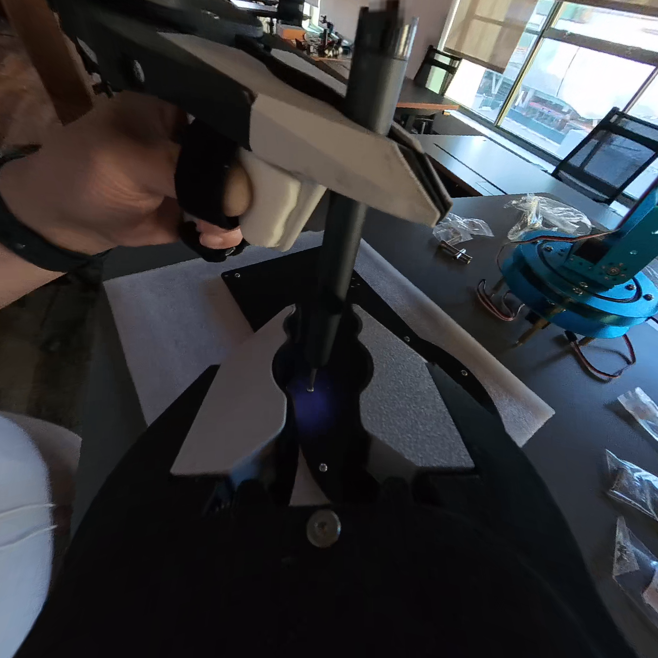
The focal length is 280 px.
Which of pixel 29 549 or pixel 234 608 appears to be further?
pixel 29 549

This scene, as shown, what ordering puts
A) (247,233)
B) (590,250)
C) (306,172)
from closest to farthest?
(306,172) → (247,233) → (590,250)

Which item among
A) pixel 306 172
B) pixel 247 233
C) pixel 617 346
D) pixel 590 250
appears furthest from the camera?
pixel 617 346

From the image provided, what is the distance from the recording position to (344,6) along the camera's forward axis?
497.6 centimetres

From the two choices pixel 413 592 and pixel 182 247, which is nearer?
pixel 413 592

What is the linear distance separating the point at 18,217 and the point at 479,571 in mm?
237

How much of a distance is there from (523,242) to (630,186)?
3.682 metres

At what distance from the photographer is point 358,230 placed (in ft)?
0.378

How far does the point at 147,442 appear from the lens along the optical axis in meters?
0.069

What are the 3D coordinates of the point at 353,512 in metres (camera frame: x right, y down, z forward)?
(0.005, 0.034, 0.052)

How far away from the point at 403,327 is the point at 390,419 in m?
0.204

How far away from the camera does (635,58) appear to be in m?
2.405

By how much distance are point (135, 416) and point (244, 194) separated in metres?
0.175

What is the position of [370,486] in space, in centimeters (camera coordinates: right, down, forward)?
(2.7, 10.0, 18.1)

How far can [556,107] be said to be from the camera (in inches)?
117.87

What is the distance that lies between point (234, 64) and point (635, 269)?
0.993ft

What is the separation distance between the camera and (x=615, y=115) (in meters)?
1.831

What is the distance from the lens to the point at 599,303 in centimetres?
23.1

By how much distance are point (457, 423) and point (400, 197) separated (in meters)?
0.068

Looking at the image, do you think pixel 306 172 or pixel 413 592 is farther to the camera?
pixel 306 172

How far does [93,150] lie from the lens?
11.7 centimetres

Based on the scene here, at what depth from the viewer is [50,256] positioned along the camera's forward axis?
167mm

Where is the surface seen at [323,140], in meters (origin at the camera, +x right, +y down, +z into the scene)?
(-0.001, -0.056, 0.084)
